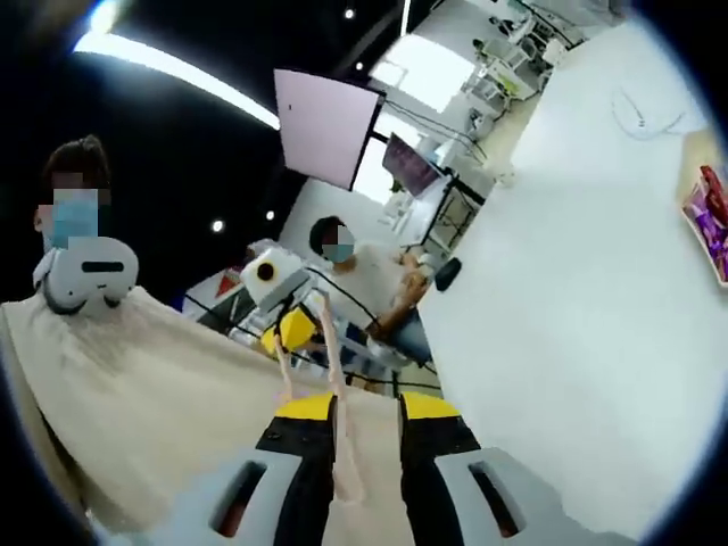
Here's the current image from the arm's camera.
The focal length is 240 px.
Q1. Let me know the depth of the spot at (385, 189).
A1. About 4.39 m

Q2. Does the camera see the spot at (215, 100) from a shorter distance than the spot at (555, 274)? Write 1 for yes and 0 for no.
A2. 0

Q3. How much distance separates the camera from the spot at (445, 93)?
A3. About 3.59 m

Q4. From the camera's viewpoint, is the spot at (306, 207) closer in than the spot at (472, 423)? Write 1 for yes and 0 for no.
A4. 0

Q5. In this picture, how far from the camera is the spot at (383, 203)?
A5. About 4.48 m

